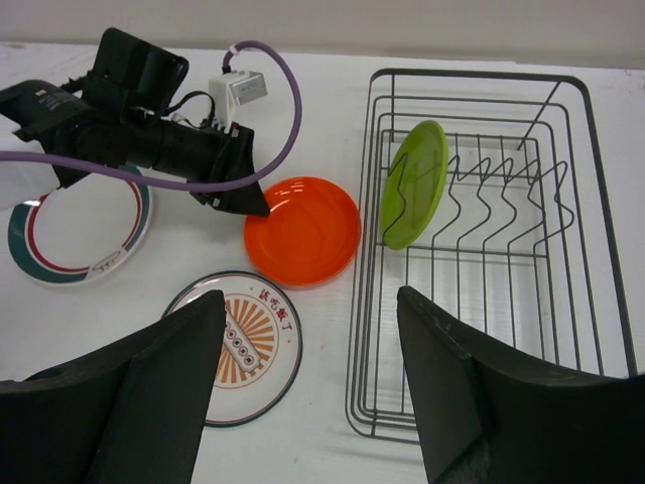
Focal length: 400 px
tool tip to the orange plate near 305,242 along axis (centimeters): 25.2
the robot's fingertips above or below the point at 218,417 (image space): above
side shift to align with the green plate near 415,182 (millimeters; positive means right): 108
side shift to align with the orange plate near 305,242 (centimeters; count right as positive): -1.7
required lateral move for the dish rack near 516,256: right
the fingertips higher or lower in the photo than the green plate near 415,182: lower
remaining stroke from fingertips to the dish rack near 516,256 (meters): 0.225
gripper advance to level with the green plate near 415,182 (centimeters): 25.7
